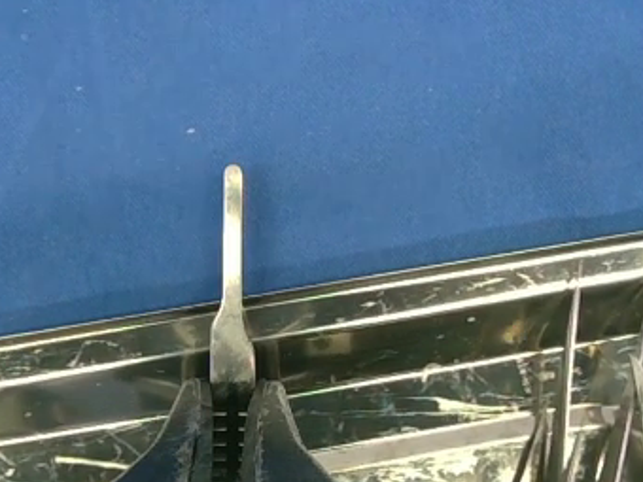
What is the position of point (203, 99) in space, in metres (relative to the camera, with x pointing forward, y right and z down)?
(0.149, -0.024, -0.029)

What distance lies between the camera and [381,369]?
15.2 centimetres

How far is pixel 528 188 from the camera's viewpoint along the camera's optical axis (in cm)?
15.4

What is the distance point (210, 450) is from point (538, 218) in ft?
0.280

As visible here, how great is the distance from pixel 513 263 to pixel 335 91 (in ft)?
0.164

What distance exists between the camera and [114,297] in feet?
0.483

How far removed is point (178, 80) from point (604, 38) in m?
0.087

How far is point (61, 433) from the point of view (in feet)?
0.482

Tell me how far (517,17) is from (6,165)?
10.8cm

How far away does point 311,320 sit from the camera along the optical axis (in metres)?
0.149

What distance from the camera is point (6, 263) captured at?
0.146 meters

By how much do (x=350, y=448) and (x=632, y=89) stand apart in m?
0.094

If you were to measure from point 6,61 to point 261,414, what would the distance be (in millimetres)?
89

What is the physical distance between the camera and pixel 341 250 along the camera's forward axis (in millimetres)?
151

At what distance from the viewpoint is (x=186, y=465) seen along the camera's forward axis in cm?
9.7

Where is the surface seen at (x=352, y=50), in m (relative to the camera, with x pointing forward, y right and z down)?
(0.152, 0.006, -0.039)

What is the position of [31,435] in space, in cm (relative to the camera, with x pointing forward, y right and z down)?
(14.7, -6.0, 4.0)

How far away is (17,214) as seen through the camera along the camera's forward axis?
146 millimetres
